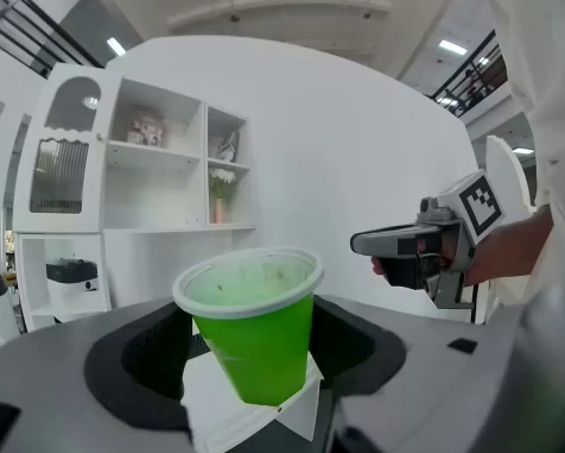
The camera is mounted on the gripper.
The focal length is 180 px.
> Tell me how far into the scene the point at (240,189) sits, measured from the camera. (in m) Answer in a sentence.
Relative to the camera, the point at (240,189) sits at a depth of 0.973 meters.
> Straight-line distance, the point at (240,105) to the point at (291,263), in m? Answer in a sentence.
The direct distance between the point at (240,105) and the point at (291,263) works out to 1.195 meters.
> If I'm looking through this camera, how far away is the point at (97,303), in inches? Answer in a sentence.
The point at (97,303) sits 16.7 inches from the camera.
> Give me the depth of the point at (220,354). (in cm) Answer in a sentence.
The point at (220,354) is at a depth of 7.2 centimeters.
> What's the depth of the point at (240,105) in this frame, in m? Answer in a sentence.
In this image, the depth of the point at (240,105) is roughly 0.963 meters.
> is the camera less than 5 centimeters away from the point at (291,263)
nope
